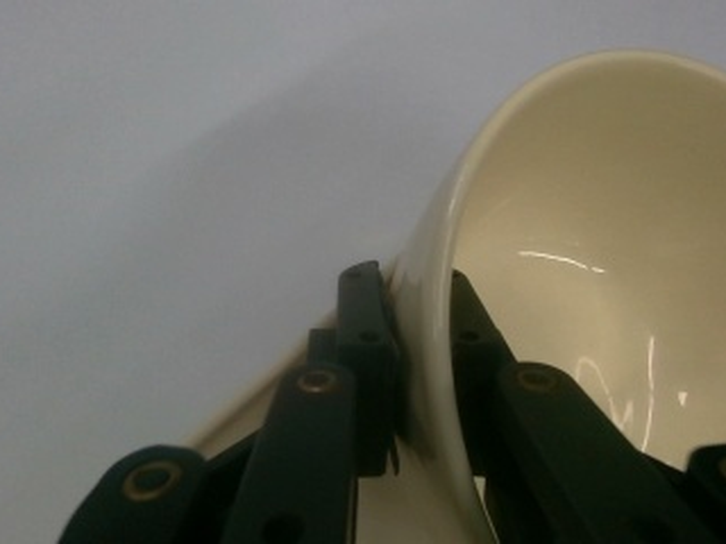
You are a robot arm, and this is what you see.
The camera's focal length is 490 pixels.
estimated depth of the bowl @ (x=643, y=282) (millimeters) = 126
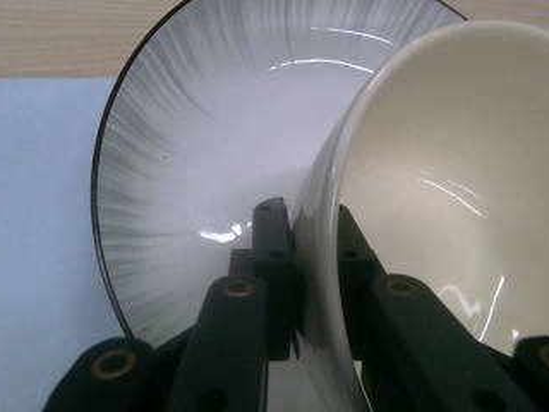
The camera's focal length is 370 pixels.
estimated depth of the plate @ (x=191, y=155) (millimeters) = 128
